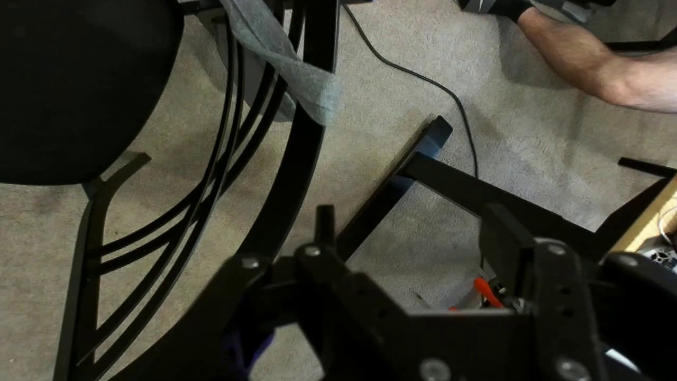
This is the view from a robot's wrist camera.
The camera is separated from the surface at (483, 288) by 73.1 centimeters.
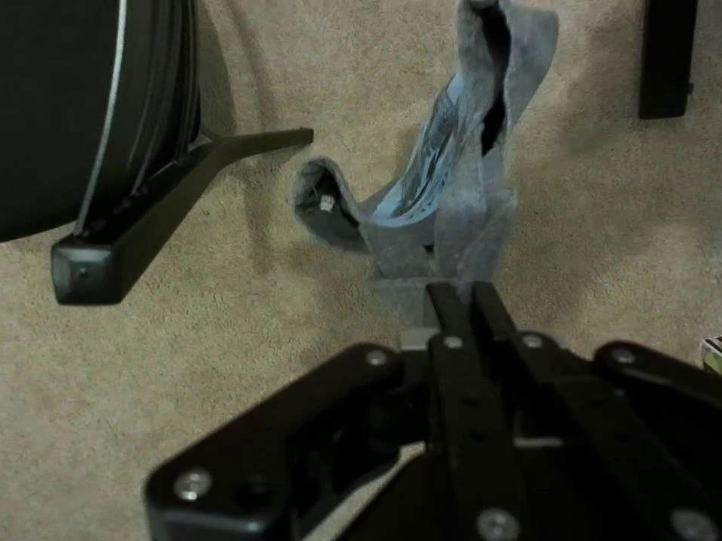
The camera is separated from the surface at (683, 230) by 110.2 centimeters.
